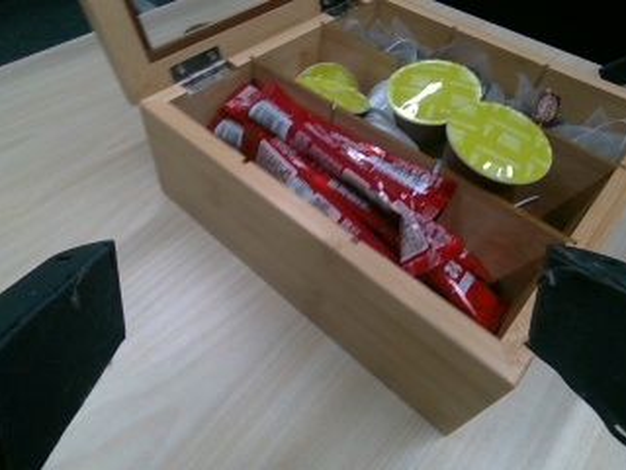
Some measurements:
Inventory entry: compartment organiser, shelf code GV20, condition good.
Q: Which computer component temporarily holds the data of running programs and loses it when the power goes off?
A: RAM
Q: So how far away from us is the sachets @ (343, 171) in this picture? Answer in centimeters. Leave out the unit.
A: 21.2
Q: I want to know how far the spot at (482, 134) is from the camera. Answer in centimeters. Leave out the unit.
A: 21.5
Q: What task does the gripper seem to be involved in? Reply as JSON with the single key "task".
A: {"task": "reaching toward an open compartment box, possibly to pick up or place an item"}
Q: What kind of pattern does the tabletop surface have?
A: It has a pale, streaky wood-grain pattern.
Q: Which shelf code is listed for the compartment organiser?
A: GV20
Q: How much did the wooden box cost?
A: The photo can't show what the box cost, so I can't tell.
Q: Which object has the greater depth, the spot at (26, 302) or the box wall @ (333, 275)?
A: box wall @ (333, 275)
